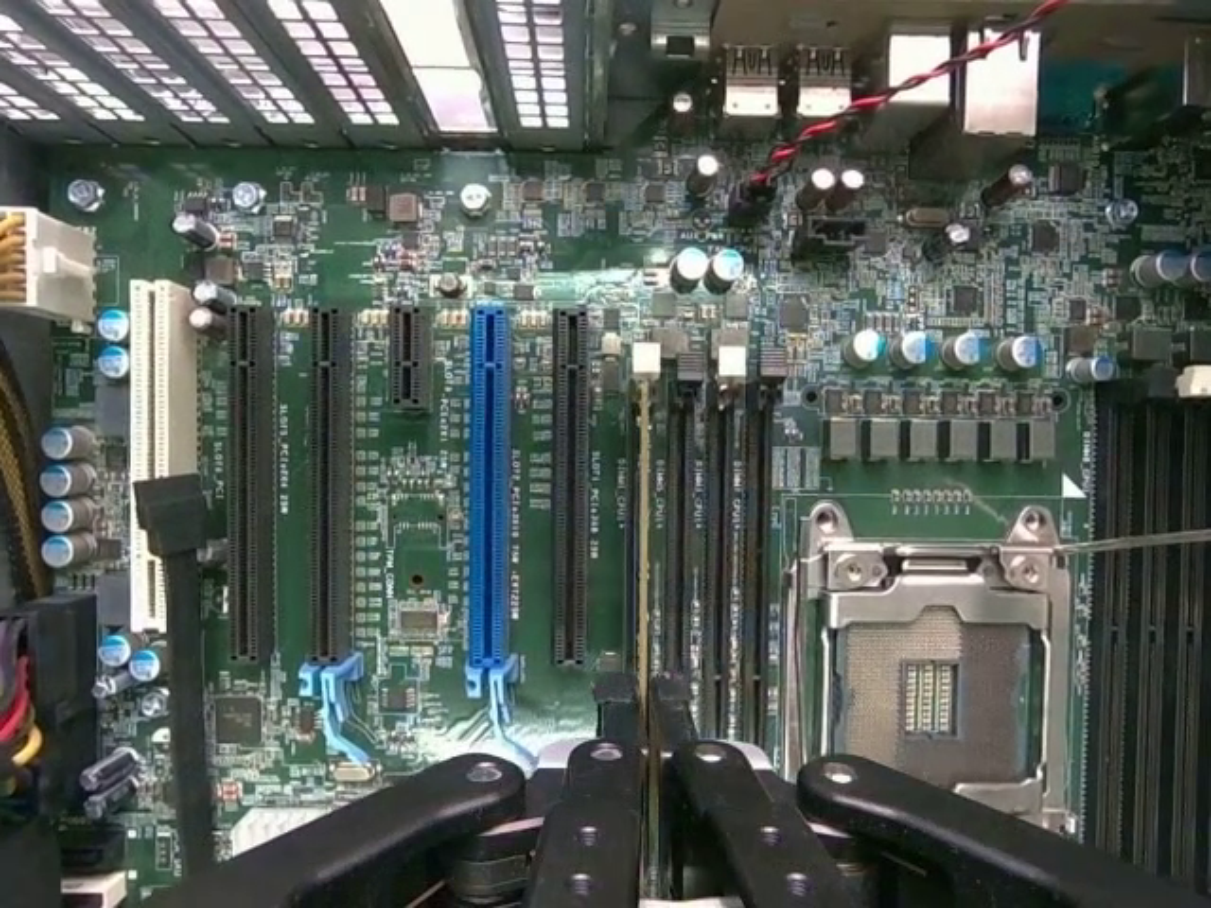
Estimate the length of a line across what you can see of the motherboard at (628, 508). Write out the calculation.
True span ≈ 26.7 cm
Edge pixels: (64, 521), (1088, 499)
Span in the image = sqrt((1088 - 64)^2 + (521 - 499)^2) = 1024 px
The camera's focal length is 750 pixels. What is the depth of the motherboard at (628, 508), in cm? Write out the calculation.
Depth = focal length * true span / span in the image = 750 * 26.7 / 1024 = 19.6 cm
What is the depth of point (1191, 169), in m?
0.199
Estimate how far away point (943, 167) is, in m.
0.187
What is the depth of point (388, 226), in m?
0.194
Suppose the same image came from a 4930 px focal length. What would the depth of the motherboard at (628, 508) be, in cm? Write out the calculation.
Depth = focal length * true span / span in the image = 4930 * 26.7 / 1024 = 128.5 cm
